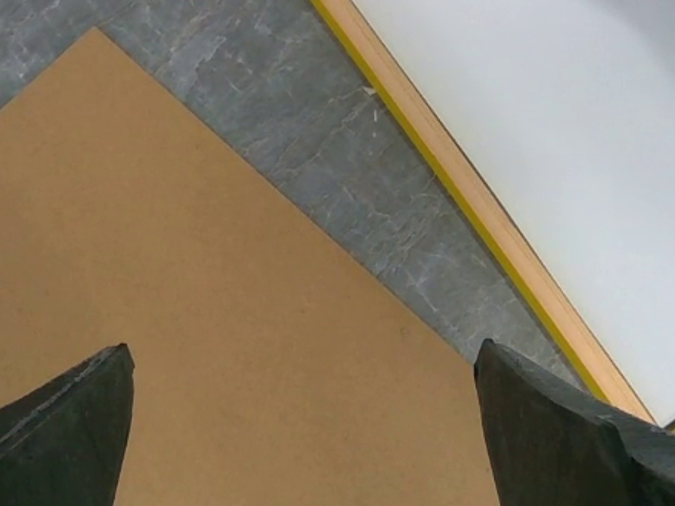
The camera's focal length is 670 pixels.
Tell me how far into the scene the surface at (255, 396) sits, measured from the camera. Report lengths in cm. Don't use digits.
Forty-one centimetres.
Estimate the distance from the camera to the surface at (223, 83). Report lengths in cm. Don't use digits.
Forty-five centimetres.
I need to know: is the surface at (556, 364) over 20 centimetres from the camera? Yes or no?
Yes.
